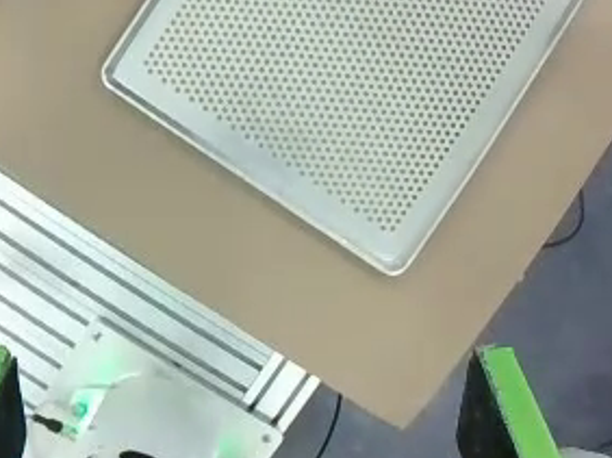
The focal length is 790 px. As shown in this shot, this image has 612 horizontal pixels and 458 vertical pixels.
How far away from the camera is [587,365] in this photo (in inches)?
65.66

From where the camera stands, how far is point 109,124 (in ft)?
2.11

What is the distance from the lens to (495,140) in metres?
0.66

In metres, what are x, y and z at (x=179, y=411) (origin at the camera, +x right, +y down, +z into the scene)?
(-0.125, 0.186, 0.774)

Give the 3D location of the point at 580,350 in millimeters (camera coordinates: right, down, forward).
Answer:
(607, 276, 1660)

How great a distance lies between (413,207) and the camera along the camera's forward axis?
0.67 metres

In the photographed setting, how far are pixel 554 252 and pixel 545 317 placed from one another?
5.61 inches

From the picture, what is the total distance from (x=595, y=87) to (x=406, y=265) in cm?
23.3

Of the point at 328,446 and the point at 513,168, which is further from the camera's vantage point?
the point at 328,446

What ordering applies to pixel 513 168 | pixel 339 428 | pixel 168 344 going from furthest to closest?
1. pixel 339 428
2. pixel 168 344
3. pixel 513 168

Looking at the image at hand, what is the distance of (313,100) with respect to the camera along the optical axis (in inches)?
25.53

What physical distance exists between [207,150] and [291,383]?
1.004 feet

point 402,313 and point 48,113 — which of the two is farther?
point 402,313

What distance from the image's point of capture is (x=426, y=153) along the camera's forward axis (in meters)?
0.66

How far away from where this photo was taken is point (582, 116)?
0.67m

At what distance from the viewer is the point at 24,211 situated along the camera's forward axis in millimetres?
788

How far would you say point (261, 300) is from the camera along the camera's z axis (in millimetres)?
677

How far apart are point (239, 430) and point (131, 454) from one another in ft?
0.62

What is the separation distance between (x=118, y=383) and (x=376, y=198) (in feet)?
1.14

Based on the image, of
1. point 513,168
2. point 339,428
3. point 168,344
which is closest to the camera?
point 513,168

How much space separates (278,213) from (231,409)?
26.8 centimetres

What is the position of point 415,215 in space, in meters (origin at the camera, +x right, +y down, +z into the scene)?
(0.094, -0.010, 0.669)

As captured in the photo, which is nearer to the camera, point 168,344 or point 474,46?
point 474,46
